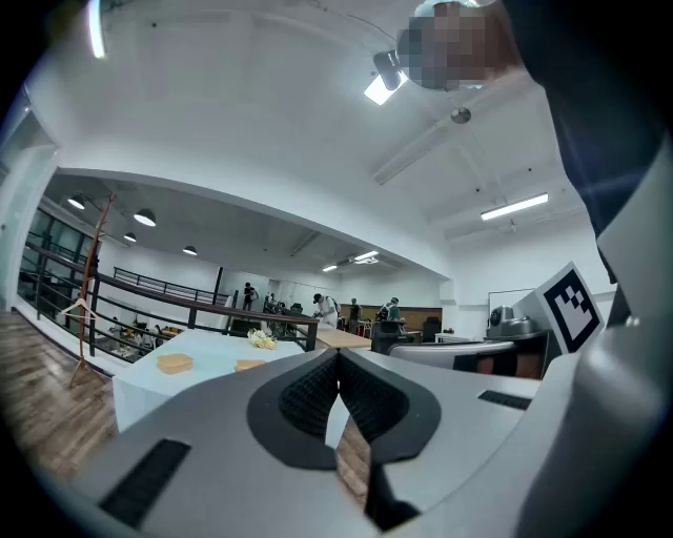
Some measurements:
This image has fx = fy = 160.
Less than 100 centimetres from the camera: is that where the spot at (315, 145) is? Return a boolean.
False
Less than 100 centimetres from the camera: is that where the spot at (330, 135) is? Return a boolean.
False
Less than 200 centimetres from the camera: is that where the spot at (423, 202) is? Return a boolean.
False
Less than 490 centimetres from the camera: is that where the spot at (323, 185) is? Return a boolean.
True
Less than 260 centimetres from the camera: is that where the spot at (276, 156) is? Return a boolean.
True
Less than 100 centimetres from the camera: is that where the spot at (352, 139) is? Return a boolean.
False
